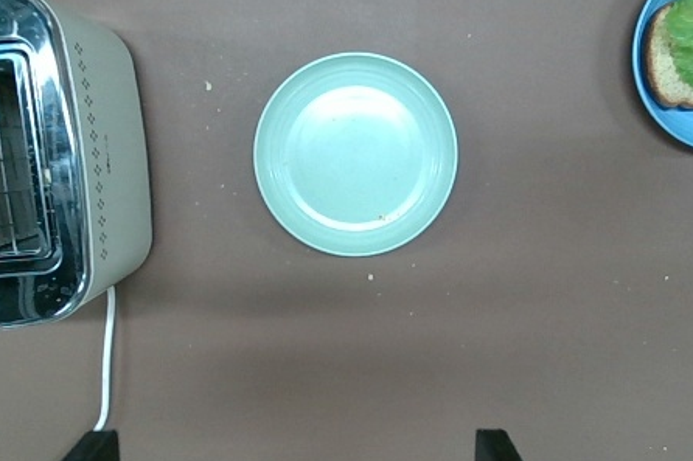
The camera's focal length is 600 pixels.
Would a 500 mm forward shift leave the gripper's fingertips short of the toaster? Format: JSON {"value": false}
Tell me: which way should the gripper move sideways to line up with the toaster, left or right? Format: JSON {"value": "left"}
